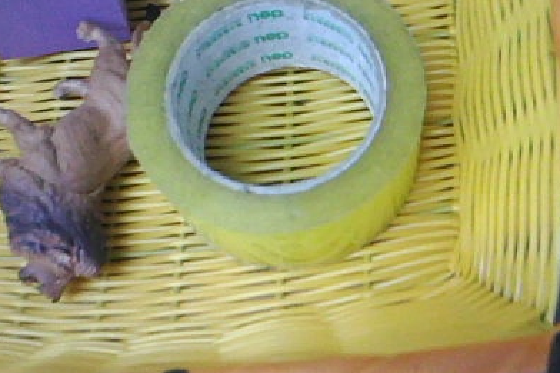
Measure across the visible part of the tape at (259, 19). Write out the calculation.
Real span: about 10.8 cm
Edge pixels: (129, 114), (423, 114)
Apparent span = 423 - 129 = 294 px
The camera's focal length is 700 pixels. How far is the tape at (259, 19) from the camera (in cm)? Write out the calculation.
Depth = focal length * real span / apparent span = 700 * 10.8 / 294 = 25.7 cm
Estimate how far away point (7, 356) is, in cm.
26.1
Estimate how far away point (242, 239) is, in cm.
24.8
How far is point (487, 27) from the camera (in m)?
0.297
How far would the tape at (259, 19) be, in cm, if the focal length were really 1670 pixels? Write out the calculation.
Depth = focal length * real span / apparent span = 1670 * 10.8 / 294 = 61.3 cm
